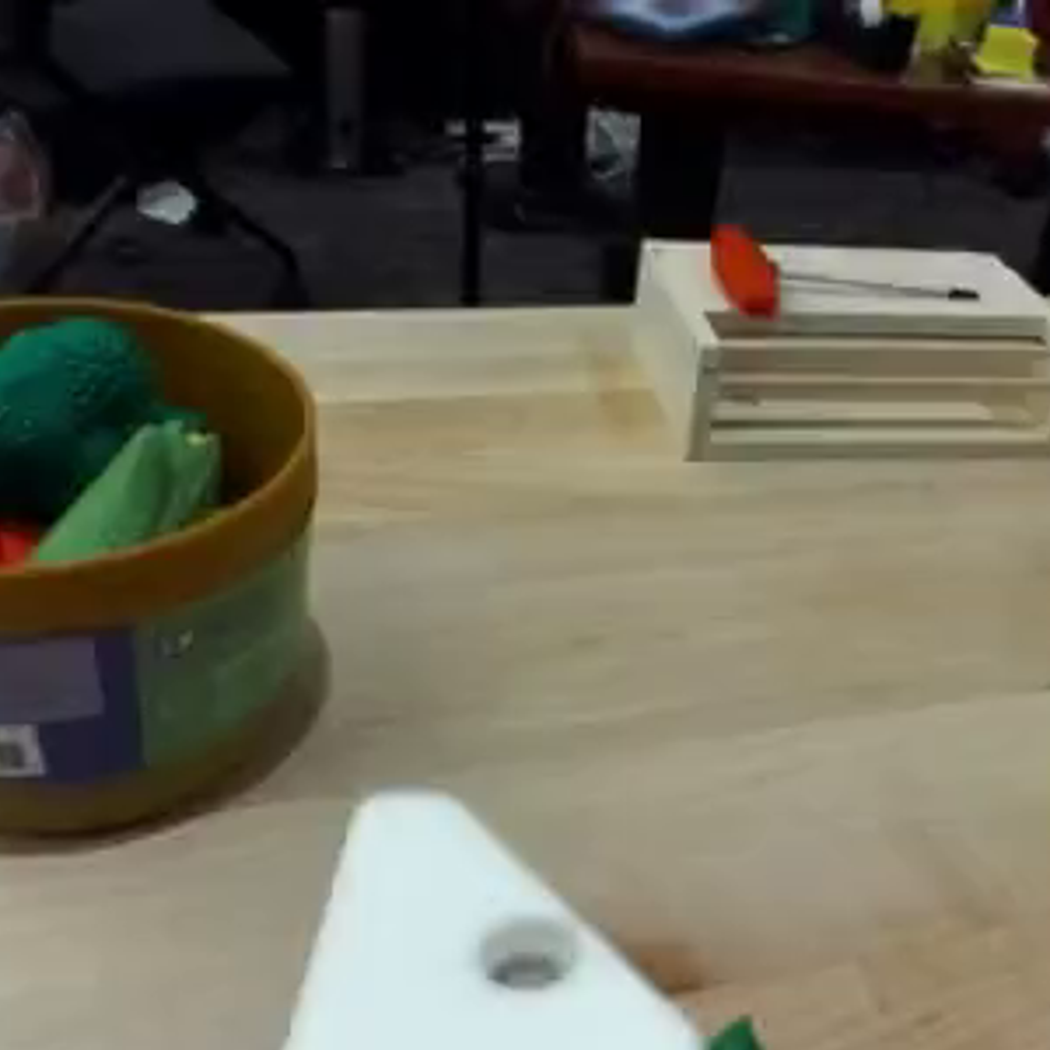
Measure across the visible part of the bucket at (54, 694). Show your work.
True size ≈ 15.2 cm
Edges: (6, 303), (14, 831)
Size in pixels = √((14 − 6)² + (831 − 303)²) = 528 px
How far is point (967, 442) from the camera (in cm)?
57.8
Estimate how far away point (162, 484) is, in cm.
32.9
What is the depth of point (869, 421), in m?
0.58
